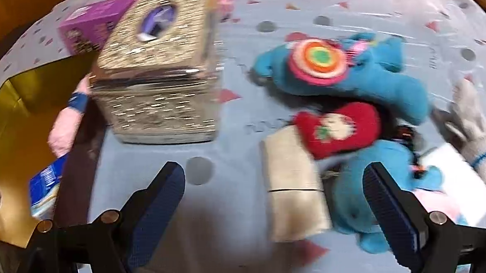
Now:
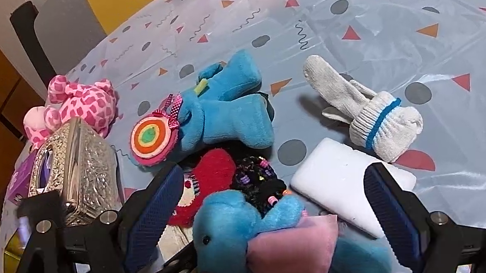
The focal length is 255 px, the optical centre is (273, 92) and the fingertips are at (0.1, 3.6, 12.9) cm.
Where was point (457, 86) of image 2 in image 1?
out of view
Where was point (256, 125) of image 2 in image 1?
[423, 104]
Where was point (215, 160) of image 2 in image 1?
[369, 113]
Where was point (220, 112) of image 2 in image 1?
[389, 77]
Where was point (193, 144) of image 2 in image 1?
[349, 89]
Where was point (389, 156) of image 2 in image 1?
out of view
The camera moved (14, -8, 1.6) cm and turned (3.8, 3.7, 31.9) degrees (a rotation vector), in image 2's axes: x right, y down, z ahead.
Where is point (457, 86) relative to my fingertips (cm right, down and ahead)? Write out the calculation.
In image 1: out of view, so can't triangulate
Estimated depth ≈ 22.7 cm
Right of the camera ≈ 20.3 cm
Down from the camera ≈ -0.7 cm
From the fingertips = (right, down, depth) − fingertips = (20.3, -0.7, 22.7) − (0.1, 3.6, 12.9) = (20.2, -4.3, 9.8) cm
Would closing now pinch that exact spot? no
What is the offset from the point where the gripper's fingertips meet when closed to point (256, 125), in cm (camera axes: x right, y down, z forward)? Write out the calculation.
In image 1: (423, 104)
Lens distortion: too large to triangulate
Estimated depth ≈ 22.2 cm
Right of the camera = (x − centre x) × depth ÷ focal length = (256 − 273) × 22.2 ÷ 255 = -1.5 cm
Down from the camera = (y − centre y) × depth ÷ focal length = (125 − 92) × 22.2 ÷ 255 = 2.9 cm
From the fingertips = (right, down, depth) − fingertips = (-1.5, 2.9, 22.2) − (0.1, 3.6, 12.9) = (-1.6, -0.7, 9.3) cm
Would closing now pinch that exact spot? no
